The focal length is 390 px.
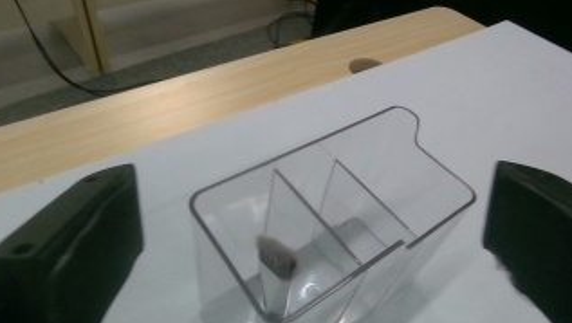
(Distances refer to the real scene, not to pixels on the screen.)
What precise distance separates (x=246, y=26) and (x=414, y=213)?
1761mm

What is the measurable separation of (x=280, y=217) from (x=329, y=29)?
141.7 cm

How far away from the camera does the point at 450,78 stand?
0.429 meters

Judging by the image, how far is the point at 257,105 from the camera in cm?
39.1

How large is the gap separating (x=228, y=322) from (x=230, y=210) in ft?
0.153

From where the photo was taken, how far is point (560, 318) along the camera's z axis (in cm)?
7.1

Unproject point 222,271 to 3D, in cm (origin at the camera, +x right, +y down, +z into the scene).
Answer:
(-2.3, 4.0, 14.1)

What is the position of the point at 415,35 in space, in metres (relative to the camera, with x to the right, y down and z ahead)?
(0.176, -0.172, 0.534)

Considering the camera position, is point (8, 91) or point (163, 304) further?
point (8, 91)

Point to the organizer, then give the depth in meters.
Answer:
(343,201), 0.208 meters

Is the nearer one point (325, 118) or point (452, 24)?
point (325, 118)

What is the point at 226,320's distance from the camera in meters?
0.165

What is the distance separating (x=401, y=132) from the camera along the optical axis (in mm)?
212

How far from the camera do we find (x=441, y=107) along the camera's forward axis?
390 millimetres

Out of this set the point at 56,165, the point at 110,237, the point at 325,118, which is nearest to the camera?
the point at 110,237

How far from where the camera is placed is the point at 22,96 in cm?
127.0

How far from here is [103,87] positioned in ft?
4.528

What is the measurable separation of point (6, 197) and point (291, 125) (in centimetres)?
21.6
